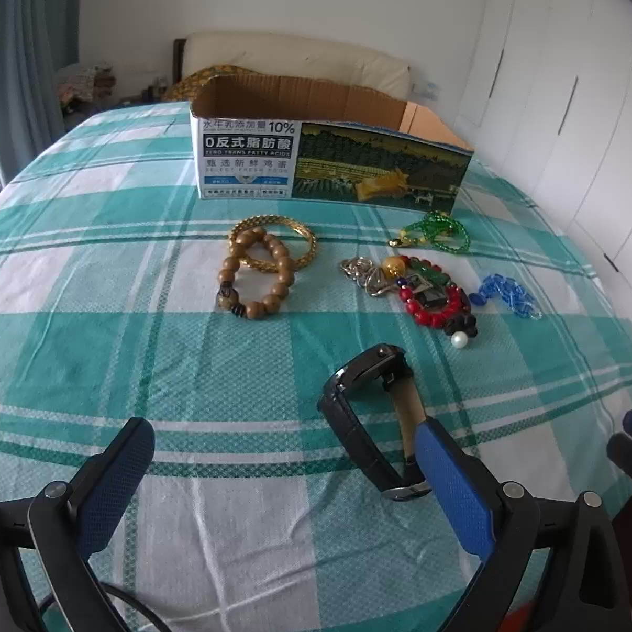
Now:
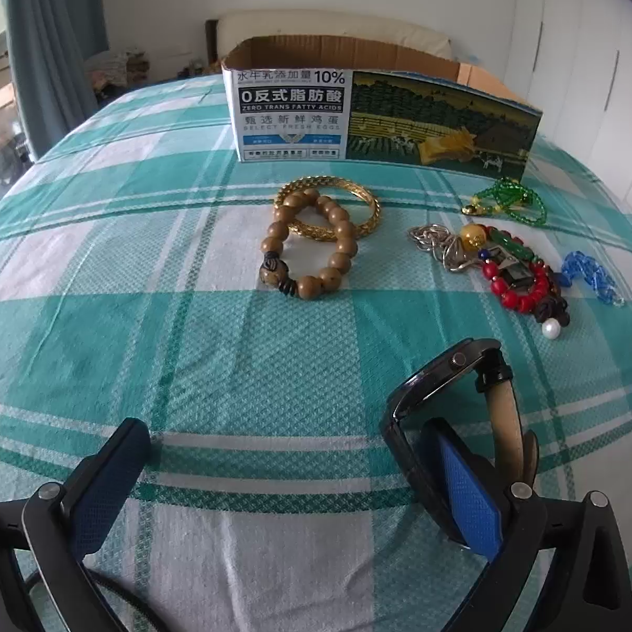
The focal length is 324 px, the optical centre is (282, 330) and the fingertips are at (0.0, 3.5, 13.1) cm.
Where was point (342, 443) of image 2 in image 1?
[280, 426]
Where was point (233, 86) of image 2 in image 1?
[199, 132]
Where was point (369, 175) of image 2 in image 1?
[311, 212]
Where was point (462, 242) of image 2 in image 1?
[383, 271]
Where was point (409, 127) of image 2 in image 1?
[348, 170]
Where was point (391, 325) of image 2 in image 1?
[319, 339]
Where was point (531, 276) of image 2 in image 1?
[445, 297]
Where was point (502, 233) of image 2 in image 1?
[423, 262]
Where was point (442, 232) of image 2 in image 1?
[366, 264]
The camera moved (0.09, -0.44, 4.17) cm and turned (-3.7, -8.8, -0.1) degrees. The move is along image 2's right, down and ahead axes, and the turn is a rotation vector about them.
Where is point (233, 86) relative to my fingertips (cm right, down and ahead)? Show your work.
In image 1: (199, 132)
Lens distortion: too large to triangulate
Depth: about 18.1 cm
Right of the camera: about -3.4 cm
Down from the camera: about -17.3 cm
From the fingertips = (right, down, depth) - fingertips = (-3.4, -17.3, 18.1) - (0.0, 3.5, 13.1) = (-3.4, -20.8, 5.0) cm
Would the fingertips close on that exact spot? no
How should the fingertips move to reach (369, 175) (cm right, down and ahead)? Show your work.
In image 1: (311, 212)
Lens distortion: too large to triangulate
Depth: about 22.1 cm
Right of the camera: about 6.7 cm
Down from the camera: about -11.8 cm
From the fingertips = (right, down, depth) - fingertips = (6.7, -11.8, 22.1) - (0.0, 3.5, 13.1) = (6.7, -15.3, 9.0) cm
Would the fingertips close on that exact spot? no
